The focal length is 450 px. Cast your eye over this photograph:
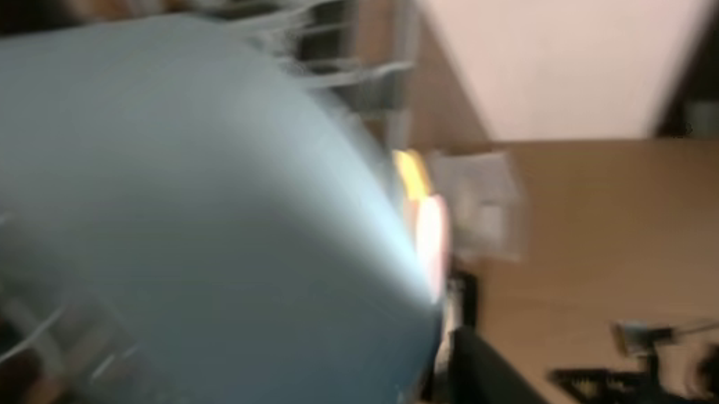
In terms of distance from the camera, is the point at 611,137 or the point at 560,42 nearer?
the point at 560,42

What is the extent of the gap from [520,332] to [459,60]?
680mm

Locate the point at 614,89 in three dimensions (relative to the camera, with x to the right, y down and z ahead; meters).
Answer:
(0.489, -0.217, 0.850)

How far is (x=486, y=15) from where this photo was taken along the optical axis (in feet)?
2.15

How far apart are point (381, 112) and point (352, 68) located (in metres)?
0.04

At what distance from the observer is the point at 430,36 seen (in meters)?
0.68

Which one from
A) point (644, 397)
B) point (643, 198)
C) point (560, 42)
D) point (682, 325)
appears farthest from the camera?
point (643, 198)

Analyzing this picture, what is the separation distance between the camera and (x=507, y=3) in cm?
62.3

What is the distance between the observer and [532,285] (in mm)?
1105

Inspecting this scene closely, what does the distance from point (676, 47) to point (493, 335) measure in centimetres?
73.1

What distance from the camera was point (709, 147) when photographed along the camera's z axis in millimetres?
1017

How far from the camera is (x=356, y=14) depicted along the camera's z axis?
0.30 m

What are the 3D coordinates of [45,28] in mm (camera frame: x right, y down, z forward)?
(-120, -66, 169)

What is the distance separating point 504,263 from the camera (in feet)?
3.75

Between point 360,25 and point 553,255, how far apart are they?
3.174 ft

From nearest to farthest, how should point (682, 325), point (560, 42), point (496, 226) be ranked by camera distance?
point (560, 42), point (496, 226), point (682, 325)

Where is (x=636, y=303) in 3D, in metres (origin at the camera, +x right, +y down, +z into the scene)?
(0.628, 0.230, 1.013)

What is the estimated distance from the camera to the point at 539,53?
2.449 feet

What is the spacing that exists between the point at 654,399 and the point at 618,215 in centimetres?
66.6

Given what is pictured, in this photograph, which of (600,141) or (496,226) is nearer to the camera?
(496,226)

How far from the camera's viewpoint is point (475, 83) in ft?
2.88

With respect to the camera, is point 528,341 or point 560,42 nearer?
point 560,42

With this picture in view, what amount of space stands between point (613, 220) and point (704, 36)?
0.49 meters
